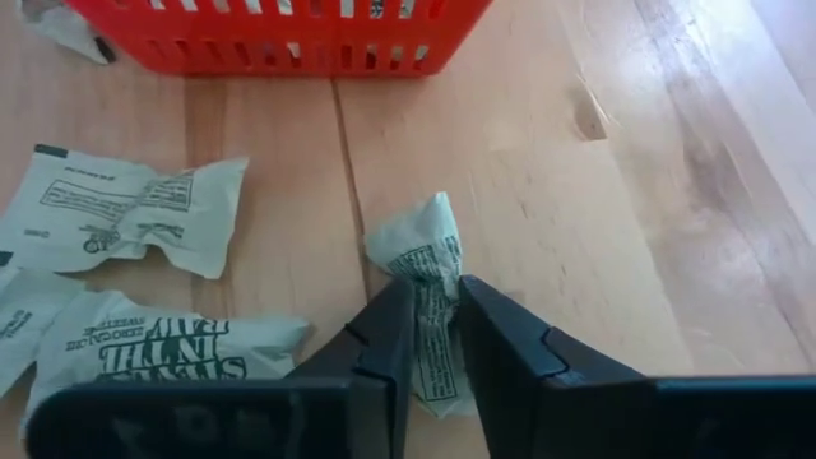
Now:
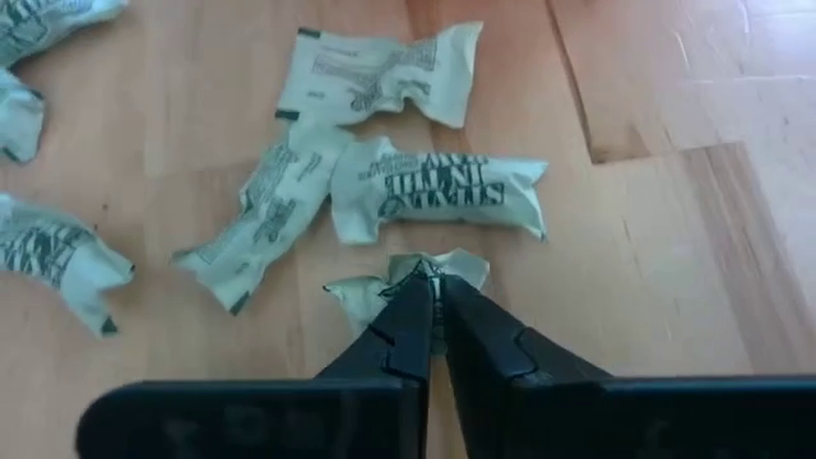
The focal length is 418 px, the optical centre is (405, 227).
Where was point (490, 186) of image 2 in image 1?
[227, 361]
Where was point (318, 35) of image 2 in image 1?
[63, 153]
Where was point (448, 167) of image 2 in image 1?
[177, 338]
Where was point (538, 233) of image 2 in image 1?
hidden
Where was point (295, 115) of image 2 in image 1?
[6, 256]
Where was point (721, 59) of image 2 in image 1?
[508, 202]
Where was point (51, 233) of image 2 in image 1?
out of view
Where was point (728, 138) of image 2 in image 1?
[510, 288]
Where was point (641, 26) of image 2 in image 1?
[434, 162]
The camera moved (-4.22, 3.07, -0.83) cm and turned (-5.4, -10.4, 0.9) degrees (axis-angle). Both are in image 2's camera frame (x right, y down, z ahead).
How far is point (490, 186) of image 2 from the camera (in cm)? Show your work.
In image 1: (227, 361)
Lens distortion: small
Without the rotation = (227, 361) rotated by (5.4, 10.4, -0.9) degrees = (316, 314)
Shift in x = 316 - 490 = -174 px
Pixels from centre = 316 - 405 = -89 px
Depth = (focal length * move right - pixels from centre * move ahead) / shift = (418 * (-4.22) - (-89) * (-0.83)) / (-174) = (-1763.96 - 73.87) / (-174) = -1837.83 / (-174) = 10.6 cm
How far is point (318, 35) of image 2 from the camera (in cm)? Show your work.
In image 1: (63, 153)
Lens distortion: small
Without the rotation = (63, 153) rotated by (5.4, 10.4, -0.9) degrees = (168, 127)
Shift in x = 168 - 318 = -150 px
Pixels from centre = 168 - 405 = -237 px
Depth = (focal length * move right - pixels from centre * move ahead) / shift = (418 * (-4.22) - (-237) * (-0.83)) / (-150) = (-1763.96 - 196.71) / (-150) = -1960.67 / (-150) = 13.1 cm
